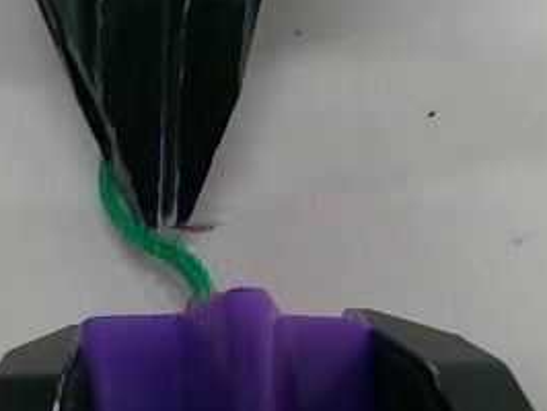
(1) what is distance of point [288, 331] to the camera
Solution: 8.4cm
(2) Give the depth of point [122, 87] relative to the camera.
Solution: 9.7cm
(3) Find the distance between point [231, 58] and the camera.
Solution: 9.9cm
